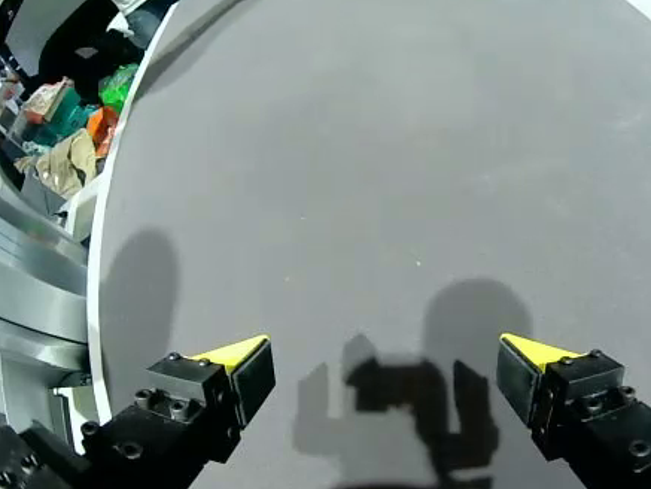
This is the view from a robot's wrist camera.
the spot at pixel (x=212, y=269) distance from lens: 266 mm
camera-nearest of the spot at pixel (x=402, y=437) and the spot at pixel (x=452, y=106): the spot at pixel (x=402, y=437)
measured distance the spot at pixel (x=212, y=269) to the spot at pixel (x=599, y=377): 272 mm
the spot at pixel (x=599, y=377) distance to camera: 53 mm
3D distance between the spot at pixel (x=425, y=251) and the spot at pixel (x=402, y=437): 133 mm
farther object (the spot at pixel (x=562, y=355) | the spot at pixel (x=474, y=400)): the spot at pixel (x=474, y=400)
distance the spot at pixel (x=452, y=106) to the spot at pixel (x=562, y=355): 248 mm
